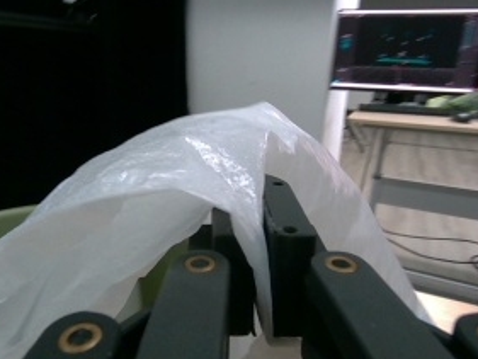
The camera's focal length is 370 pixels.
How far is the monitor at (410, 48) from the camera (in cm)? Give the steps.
Physical span ≈ 34.0 cm
Opposite edges: (410, 11), (410, 91)
Span in pixels = 91 - 11 = 80 px
Depth = focal length × physical span / span in pixels = 370 × 34.0 / 80 = 157.2 cm
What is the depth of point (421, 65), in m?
1.63
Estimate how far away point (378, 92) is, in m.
1.73
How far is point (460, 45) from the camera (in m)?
1.56
